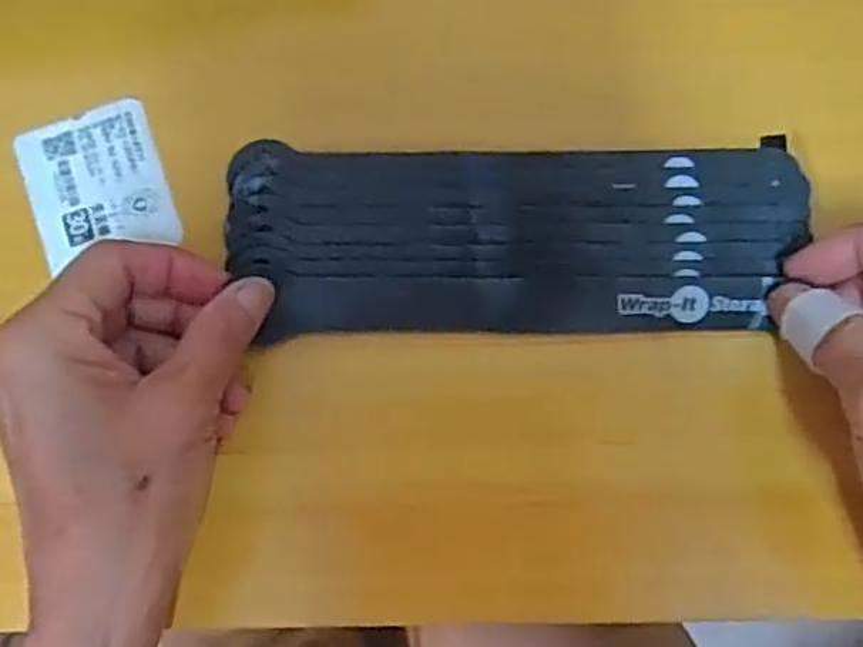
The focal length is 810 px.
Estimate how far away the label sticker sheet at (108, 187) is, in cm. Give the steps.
Endpoints: (128, 98), (172, 245)
Actual span ≈ 5.6 cm
Span in the image = √((172 − 128)² + (245 − 98)²) = 153 px
Distance = focal length × actual span / span in the image = 810 × 5.6 / 153 = 29.6 cm
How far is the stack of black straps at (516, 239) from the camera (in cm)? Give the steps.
Endpoints: (224, 243), (812, 235)
Actual span ≈ 20.8 cm
Span in the image = √((812 − 224)² + (243 − 235)²) = 588 px
Distance = focal length × actual span / span in the image = 810 × 20.8 / 588 = 28.7 cm
